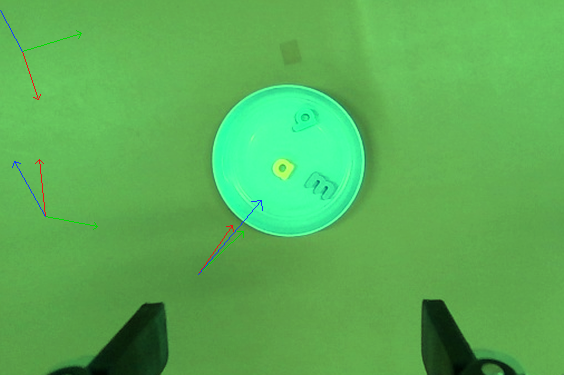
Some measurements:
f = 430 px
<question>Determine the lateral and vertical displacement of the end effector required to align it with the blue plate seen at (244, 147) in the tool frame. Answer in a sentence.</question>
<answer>Move 3.7 inches left and 1.0 inches up.</answer>
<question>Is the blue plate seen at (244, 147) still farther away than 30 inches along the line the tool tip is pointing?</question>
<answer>No</answer>
